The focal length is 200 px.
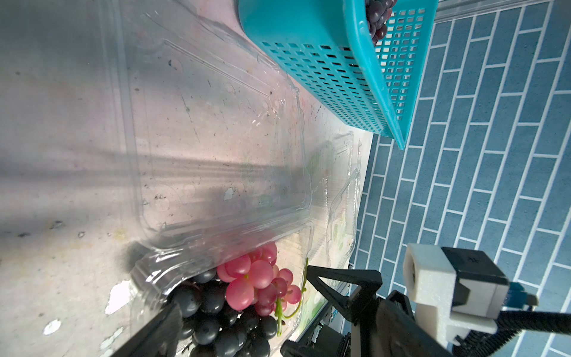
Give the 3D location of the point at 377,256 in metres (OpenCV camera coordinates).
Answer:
(0.335, 0.208, 0.678)

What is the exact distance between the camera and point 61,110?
0.09 meters

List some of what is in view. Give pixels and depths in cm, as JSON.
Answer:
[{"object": "lid", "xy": [216, 139], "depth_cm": 16.4}]

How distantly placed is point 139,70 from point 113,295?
5.11 inches

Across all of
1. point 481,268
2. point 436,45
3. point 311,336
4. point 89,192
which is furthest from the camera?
point 436,45

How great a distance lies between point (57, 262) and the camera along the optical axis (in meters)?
0.10

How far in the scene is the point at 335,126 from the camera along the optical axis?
1.165ft

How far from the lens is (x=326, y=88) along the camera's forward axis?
21.0cm

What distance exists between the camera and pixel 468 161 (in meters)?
0.53

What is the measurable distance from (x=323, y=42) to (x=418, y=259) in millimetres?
151

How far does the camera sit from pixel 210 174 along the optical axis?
0.544 ft

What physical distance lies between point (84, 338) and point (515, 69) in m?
0.84

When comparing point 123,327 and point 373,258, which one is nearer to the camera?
point 123,327

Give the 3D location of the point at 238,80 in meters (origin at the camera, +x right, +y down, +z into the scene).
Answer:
(-0.035, -0.088, 0.170)

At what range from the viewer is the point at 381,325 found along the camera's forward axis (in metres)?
0.09

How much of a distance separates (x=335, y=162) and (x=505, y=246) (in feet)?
1.67

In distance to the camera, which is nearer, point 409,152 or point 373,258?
point 409,152

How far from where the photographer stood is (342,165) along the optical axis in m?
0.42
